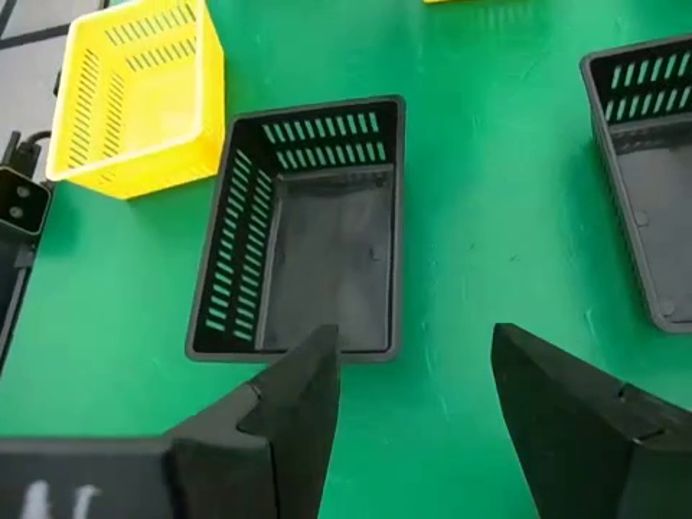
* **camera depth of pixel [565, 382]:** 7.2 centimeters.
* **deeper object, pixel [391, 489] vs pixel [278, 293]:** Pixel [278, 293].
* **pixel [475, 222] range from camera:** 28.2 centimeters.
